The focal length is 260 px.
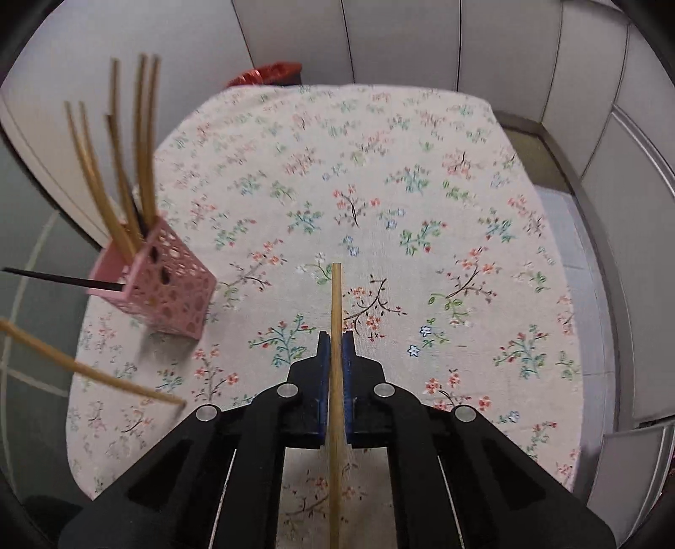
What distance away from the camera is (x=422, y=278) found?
21.0 cm

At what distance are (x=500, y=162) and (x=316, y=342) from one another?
1.004 feet

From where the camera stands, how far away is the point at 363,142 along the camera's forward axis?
30.9cm

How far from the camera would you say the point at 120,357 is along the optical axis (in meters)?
0.211

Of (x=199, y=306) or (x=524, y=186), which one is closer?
(x=199, y=306)

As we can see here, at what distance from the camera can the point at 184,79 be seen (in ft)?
1.569

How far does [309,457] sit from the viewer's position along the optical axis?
0.502ft

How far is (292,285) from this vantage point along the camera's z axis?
0.226 m

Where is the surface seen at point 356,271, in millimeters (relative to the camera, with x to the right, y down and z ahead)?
(16, -4, 223)

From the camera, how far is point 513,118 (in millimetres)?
731

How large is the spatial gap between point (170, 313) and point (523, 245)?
32.2 centimetres

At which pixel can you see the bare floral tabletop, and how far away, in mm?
(422, 168), 272 mm

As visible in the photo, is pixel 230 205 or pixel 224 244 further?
pixel 230 205

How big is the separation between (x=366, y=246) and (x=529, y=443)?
22.2cm

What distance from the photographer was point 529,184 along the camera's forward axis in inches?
9.53

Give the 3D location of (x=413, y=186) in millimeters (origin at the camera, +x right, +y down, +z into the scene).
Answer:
(81, -96, 261)

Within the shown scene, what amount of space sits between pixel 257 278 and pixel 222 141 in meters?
0.297

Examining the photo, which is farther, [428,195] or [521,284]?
[428,195]
